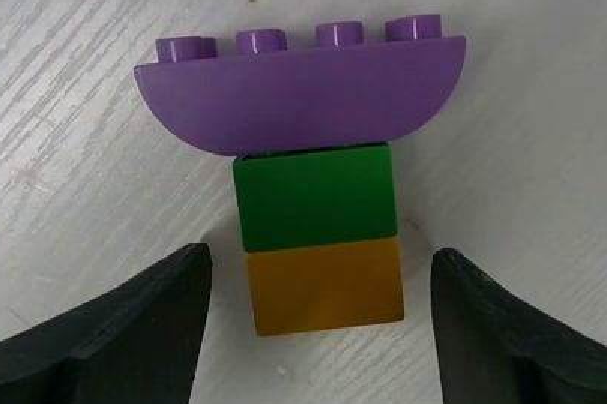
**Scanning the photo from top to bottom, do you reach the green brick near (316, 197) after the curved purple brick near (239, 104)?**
Yes

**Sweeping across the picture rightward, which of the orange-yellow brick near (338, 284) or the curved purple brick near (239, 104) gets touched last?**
The orange-yellow brick

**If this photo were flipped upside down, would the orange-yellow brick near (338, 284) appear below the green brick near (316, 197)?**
No

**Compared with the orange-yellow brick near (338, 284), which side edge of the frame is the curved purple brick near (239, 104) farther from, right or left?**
Right

